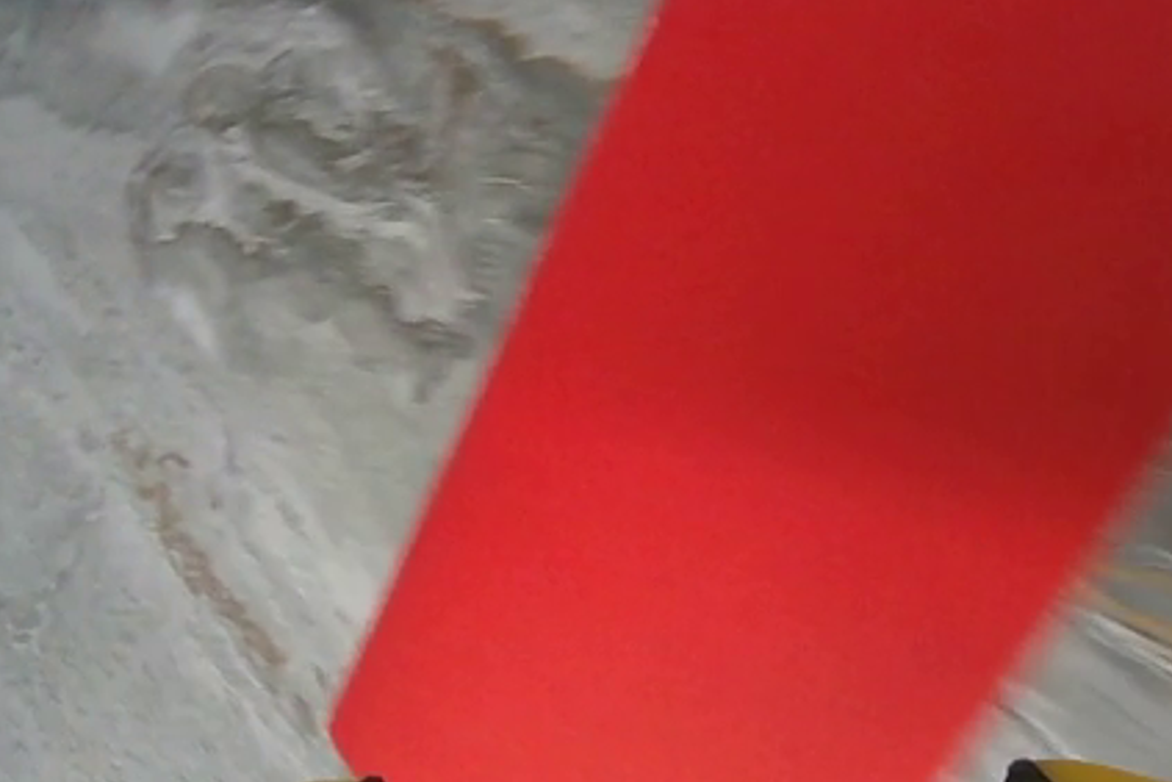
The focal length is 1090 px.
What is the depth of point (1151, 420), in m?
0.137
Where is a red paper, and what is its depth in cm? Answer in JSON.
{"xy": [1029, 34], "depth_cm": 14.2}
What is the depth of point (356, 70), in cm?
20.6
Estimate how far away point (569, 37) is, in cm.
18.1
